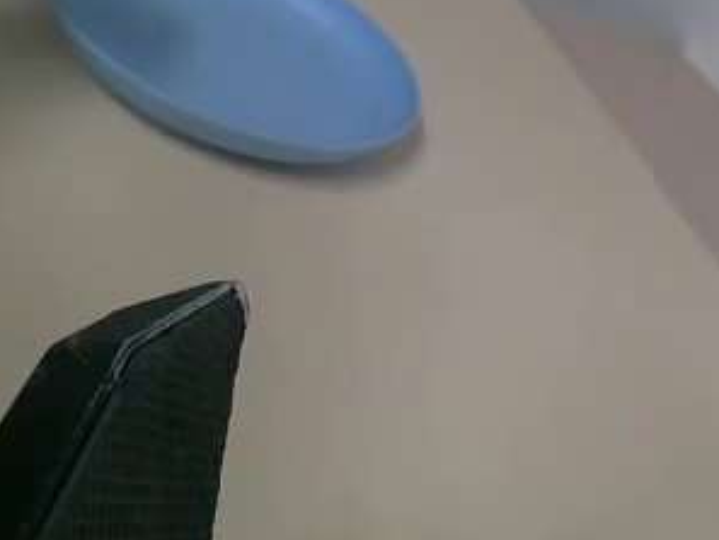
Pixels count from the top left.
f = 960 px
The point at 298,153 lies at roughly 46 centimetres from the camera.
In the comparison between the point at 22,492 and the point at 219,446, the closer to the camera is the point at 22,492.
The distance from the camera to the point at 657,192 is 64 centimetres.
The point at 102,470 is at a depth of 7 centimetres.
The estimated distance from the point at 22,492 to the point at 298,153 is 40 centimetres.
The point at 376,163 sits 51 centimetres from the camera.
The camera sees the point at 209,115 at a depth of 46 centimetres.
